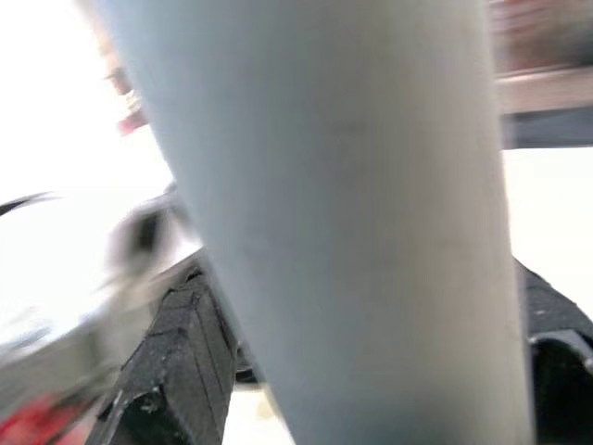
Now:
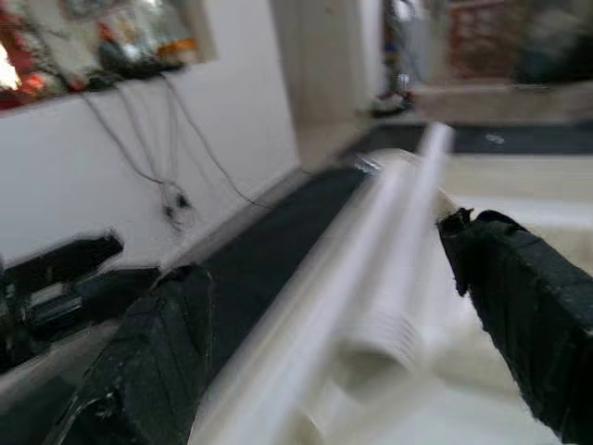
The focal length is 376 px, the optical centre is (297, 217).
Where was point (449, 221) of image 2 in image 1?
on the gripper
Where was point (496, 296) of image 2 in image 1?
on the gripper
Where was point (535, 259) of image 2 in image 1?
on the gripper
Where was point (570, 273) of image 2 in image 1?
on the gripper
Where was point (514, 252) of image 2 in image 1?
on the gripper
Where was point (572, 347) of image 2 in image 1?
on the gripper
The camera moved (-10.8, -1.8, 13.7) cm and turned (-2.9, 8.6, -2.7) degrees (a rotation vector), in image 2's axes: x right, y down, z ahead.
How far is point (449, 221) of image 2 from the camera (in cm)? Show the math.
Same point in image 1: it moves with the camera, so can't triangulate
Depth by eye: about 10.3 cm
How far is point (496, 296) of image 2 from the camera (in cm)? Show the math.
Same point in image 1: it moves with the camera, so can't triangulate
Depth by eye: about 8.0 cm
